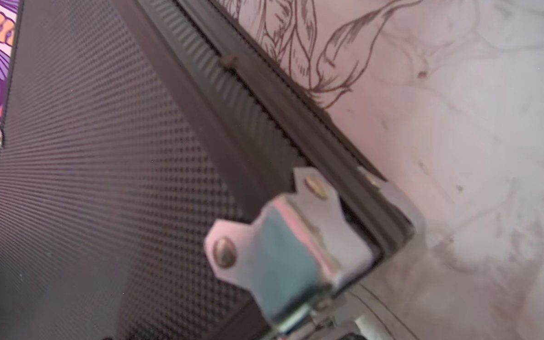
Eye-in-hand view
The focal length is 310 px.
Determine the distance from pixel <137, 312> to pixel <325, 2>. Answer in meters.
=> around 0.118 m
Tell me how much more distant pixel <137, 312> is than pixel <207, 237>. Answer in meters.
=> around 0.021 m
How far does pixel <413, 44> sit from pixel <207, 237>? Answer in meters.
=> around 0.083 m
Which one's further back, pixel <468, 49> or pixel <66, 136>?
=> pixel <66, 136>
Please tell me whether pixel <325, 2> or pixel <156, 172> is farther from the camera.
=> pixel <325, 2>
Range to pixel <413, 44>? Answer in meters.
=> around 0.101 m
